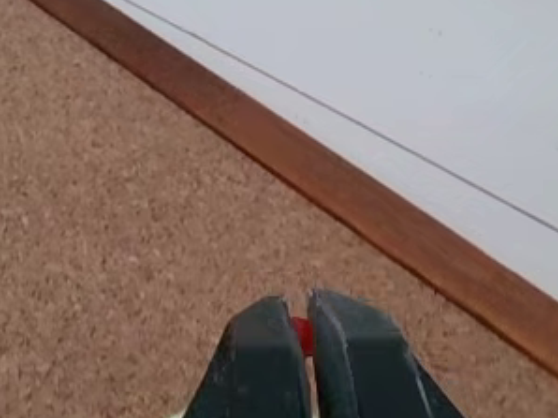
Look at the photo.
Question: The point at (45, 179) — depth? Give it in cm. Number only.
Answer: 19.4

Question: Depth comparison between the point at (433, 32) and the point at (540, 302): which is farther?
Answer: point at (433, 32)

Question: What distance separates the point at (79, 323) from the camera? Give it in cm. Number only.
Answer: 16.5

Question: From where this photo was taken, how far away is the point at (263, 60)? Give it in cm. Number only.
Answer: 26.5

Question: How far is the point at (40, 297) from where the picture was taken? Give it in cm. Number only.
Answer: 16.8

